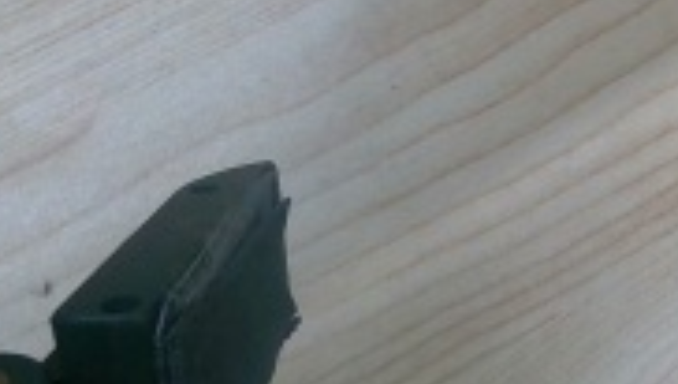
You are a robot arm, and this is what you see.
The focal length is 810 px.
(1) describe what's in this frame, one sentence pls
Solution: A dark, blocky part with holes in it and a ragged edge, likely a gripper finger, juts in from the lower left over a bare, pale wood-grain surface.
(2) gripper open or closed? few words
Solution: Can't tell from this view
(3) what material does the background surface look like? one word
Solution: Wood
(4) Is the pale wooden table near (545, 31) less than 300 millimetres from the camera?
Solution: yes
